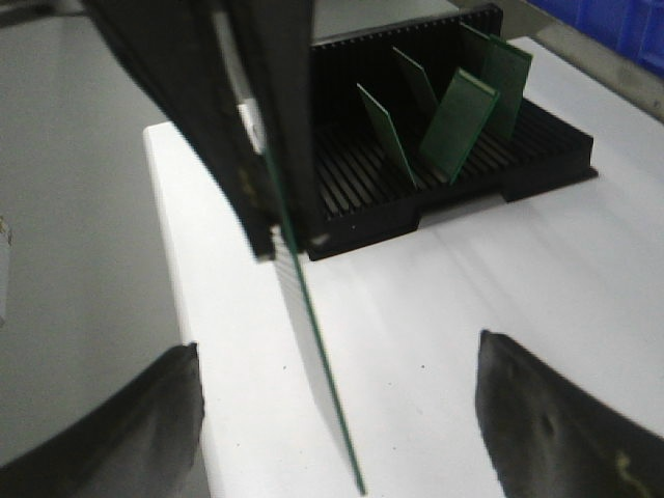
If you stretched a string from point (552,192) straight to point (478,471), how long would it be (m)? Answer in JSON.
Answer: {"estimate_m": 0.258}
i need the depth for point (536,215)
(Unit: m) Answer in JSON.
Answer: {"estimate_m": 0.429}
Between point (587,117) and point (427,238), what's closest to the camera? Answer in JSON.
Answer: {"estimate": "point (427,238)"}
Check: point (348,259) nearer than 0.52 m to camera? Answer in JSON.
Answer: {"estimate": true}
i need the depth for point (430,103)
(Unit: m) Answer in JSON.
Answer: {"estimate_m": 0.461}
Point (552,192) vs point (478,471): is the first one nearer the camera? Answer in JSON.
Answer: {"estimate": false}
